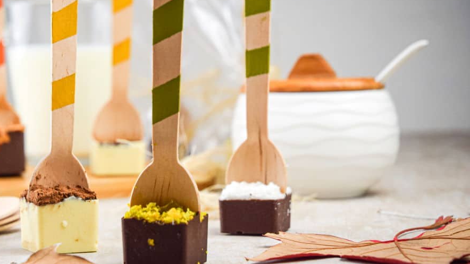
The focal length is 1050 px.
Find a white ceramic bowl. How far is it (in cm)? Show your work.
Position in the image: (329, 138)
Opposite edges: (234, 124), (399, 147)
Apparent size = √((399 - 234)² + (147 - 124)²) = 167 px
Actual size ≈ 10.1 cm
Distance = focal length · actual size / apparent size = 1050 · 10.1 / 167 = 63.5 cm
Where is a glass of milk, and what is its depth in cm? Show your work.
Position in the image: (39, 70)
Opposite edges: (43, 0), (48, 153)
Apparent size = √((48 - 43)² + (153 - 0)²) = 153 px
Actual size ≈ 11.5 cm
Distance = focal length · actual size / apparent size = 1050 · 11.5 / 153 = 78.9 cm
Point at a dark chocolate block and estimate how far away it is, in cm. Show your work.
Position in the image: (164, 244)
Opposite edges: (122, 246), (206, 242)
Apparent size = √((206 - 122)² + (246 - 242)²) = 84 px
Actual size ≈ 3.8 cm
Distance = focal length · actual size / apparent size = 1050 · 3.8 / 84 = 47.5 cm
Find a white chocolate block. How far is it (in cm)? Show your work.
Position in the image: (60, 225)
Opposite edges: (20, 225), (97, 226)
Apparent size = √((97 - 20)² + (226 - 225)²) = 77 px
Actual size ≈ 3.7 cm
Distance = focal length · actual size / apparent size = 1050 · 3.7 / 77 = 50.5 cm
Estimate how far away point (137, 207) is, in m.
0.484
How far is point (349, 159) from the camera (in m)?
0.637
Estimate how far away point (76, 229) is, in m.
0.512
